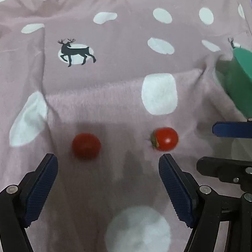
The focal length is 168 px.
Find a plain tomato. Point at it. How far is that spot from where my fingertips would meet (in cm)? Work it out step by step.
Where the fingertips would meet: at (108, 154), depth ≈ 13.1 cm
Plain tomato: at (86, 146), depth ≈ 16.7 cm
Ahead = object depth − fingertip depth = 16.7 − 13.1 = 3.6 cm
Right of the fingertips ≈ -2.2 cm
Down from the fingertips ≈ 0.1 cm
Total distance = √(ahead² + right² + down²) = √(3.6² + (-2.2)² + 0.1²) = 4.2 cm
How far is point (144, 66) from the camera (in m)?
0.29
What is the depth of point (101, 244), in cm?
12.1
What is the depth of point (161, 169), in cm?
10.6
